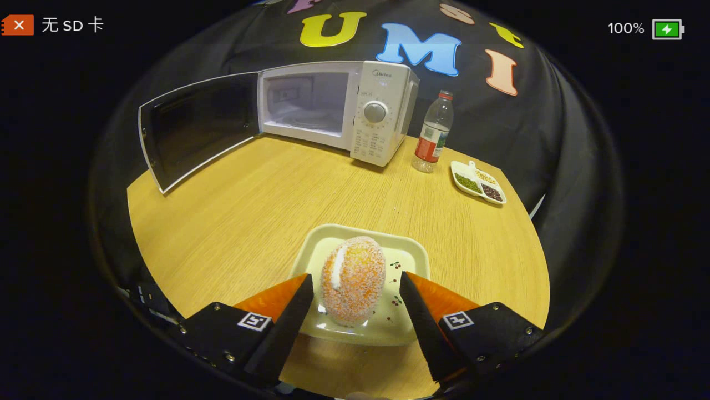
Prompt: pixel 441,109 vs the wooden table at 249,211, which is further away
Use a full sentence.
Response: Ranking pixel 441,109 and the wooden table at 249,211 by depth, the farther comes out as pixel 441,109.

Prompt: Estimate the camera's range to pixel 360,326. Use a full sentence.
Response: Relative to the camera, pixel 360,326 sits at a depth of 0.144 meters.

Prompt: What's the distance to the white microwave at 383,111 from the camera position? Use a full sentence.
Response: The range from the camera to the white microwave at 383,111 is 0.269 meters.

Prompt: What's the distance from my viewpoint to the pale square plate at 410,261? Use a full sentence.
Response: In this image, the depth of the pale square plate at 410,261 is roughly 0.218 meters.

